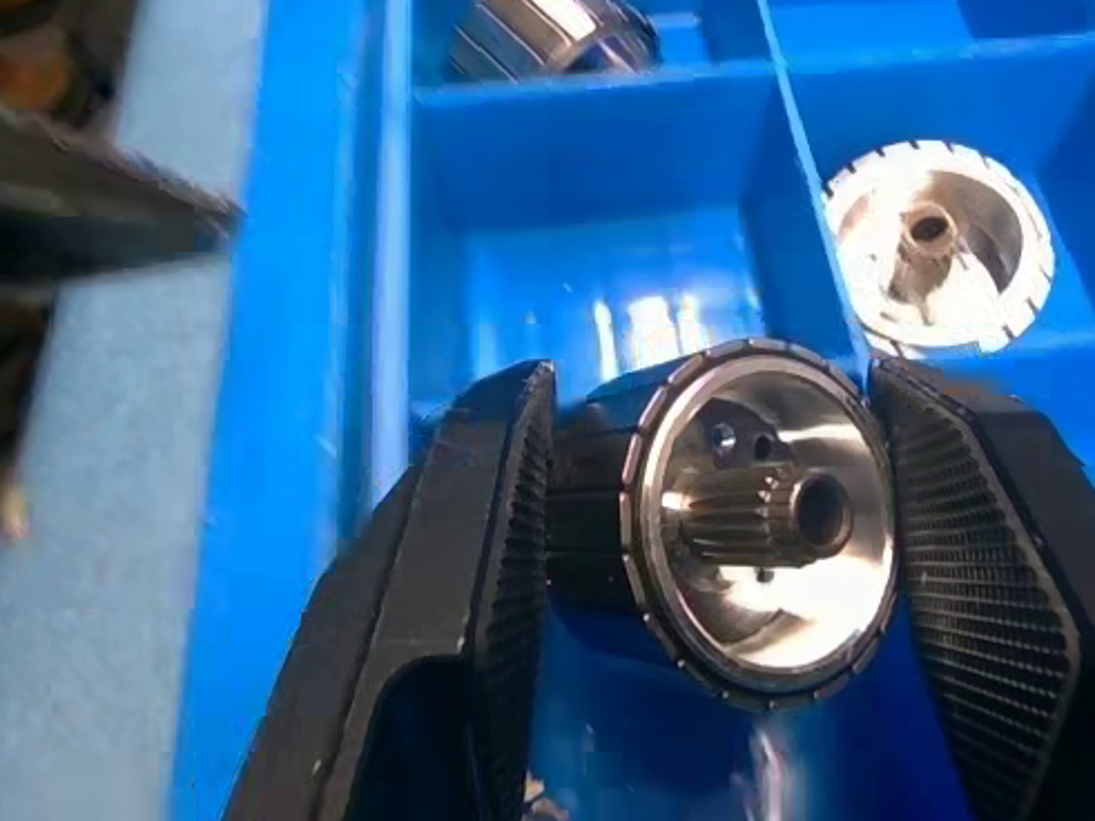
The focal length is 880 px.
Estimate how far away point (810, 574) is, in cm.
8.9
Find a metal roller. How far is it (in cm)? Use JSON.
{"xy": [723, 487], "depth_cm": 8.5}
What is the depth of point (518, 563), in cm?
7.1
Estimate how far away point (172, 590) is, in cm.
13.7
